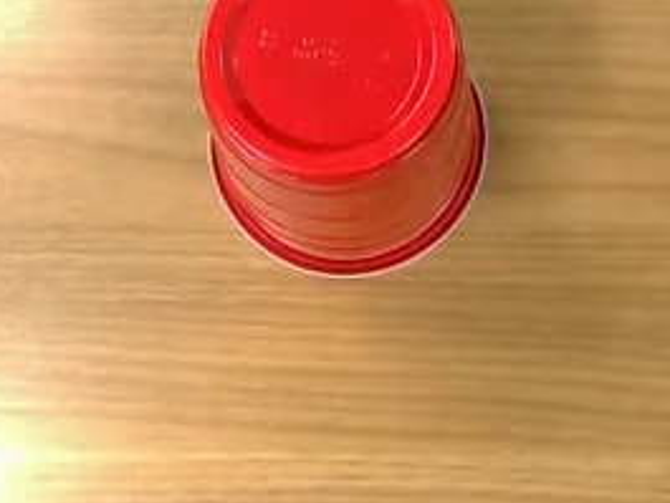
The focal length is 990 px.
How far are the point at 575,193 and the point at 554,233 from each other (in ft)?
0.051

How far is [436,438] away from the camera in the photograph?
33.2 cm

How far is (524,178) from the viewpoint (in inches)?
13.25

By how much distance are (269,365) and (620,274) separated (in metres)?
0.122

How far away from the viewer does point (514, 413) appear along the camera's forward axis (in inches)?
13.04

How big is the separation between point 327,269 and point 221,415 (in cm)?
6.1

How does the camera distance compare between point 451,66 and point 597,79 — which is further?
point 597,79

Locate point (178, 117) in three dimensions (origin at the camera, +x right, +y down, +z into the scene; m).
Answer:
(-0.055, -0.048, 0.345)

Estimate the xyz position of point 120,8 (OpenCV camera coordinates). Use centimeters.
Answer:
(-7.8, -8.8, 34.9)

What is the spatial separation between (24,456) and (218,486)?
67 millimetres

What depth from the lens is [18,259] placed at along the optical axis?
1.129 feet

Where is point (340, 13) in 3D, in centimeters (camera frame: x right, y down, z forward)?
(0.1, -5.7, 23.0)

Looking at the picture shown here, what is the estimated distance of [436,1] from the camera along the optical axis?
0.229 metres

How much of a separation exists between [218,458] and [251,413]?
0.061 feet

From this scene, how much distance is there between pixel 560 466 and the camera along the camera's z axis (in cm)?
32.9

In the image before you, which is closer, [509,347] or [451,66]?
[451,66]

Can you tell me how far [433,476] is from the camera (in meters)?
0.331

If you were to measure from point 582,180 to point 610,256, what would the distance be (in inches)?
1.07

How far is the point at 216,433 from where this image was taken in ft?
1.103

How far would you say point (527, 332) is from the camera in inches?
13.11
